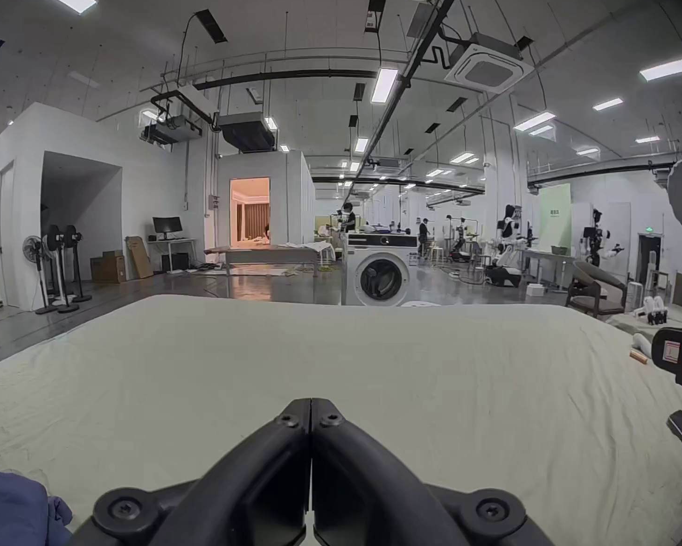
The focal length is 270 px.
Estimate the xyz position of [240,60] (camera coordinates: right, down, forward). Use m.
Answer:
(-2.195, -5.126, 4.653)

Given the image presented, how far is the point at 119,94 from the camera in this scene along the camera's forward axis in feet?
14.725

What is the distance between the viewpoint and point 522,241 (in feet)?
14.542

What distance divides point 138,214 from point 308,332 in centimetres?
577.9

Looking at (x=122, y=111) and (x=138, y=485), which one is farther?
(x=122, y=111)

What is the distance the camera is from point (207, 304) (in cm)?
93.8

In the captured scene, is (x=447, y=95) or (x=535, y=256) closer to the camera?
(x=535, y=256)

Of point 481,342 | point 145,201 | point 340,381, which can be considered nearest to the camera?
point 340,381

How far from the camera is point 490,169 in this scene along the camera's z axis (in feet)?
21.260

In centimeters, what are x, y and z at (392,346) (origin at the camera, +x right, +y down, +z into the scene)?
(13.2, 18.3, 64.2)

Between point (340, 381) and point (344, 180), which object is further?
point (344, 180)

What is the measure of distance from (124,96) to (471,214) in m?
11.366

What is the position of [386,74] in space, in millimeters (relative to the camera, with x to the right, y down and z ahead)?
(822, -3148, 3433)

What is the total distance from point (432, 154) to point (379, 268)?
787.3 cm

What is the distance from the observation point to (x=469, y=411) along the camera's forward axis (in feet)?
1.220

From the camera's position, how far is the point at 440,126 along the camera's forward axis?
847.7 centimetres

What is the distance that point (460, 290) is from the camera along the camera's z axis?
425.3cm

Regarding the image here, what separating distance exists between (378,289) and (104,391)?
2.167 meters

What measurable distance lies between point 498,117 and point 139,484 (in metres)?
8.931

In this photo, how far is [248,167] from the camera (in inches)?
258.51

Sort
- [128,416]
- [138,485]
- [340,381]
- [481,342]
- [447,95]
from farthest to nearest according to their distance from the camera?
[447,95], [481,342], [340,381], [128,416], [138,485]

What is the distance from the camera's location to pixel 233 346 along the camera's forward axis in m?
0.593

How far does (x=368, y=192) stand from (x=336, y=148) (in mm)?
2298
